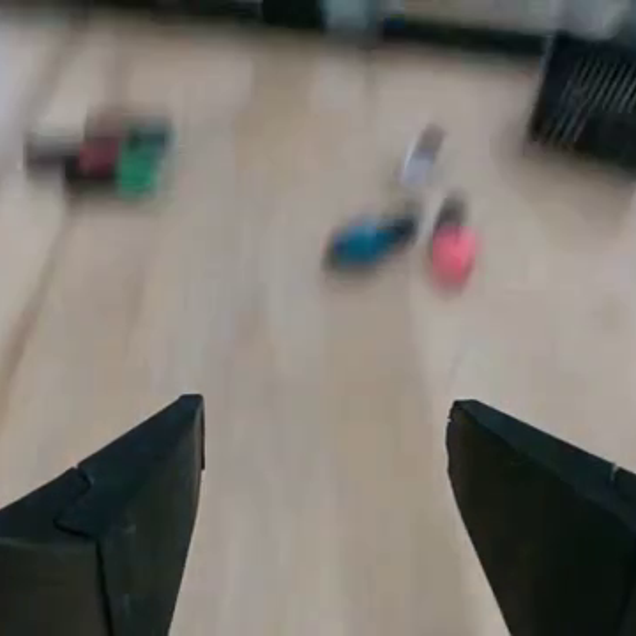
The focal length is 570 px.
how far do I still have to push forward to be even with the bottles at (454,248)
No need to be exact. 21cm
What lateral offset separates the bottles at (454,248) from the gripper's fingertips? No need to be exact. 9cm right
